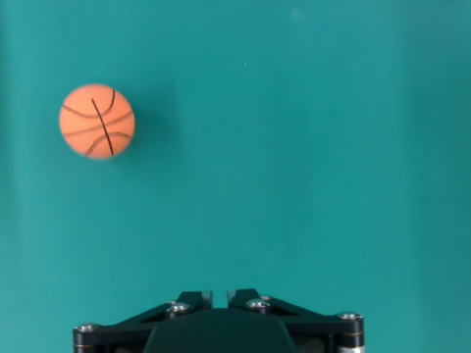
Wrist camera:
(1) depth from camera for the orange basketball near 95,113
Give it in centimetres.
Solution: Around 35.6 centimetres.
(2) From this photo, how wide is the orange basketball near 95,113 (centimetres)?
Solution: Around 5.9 centimetres.
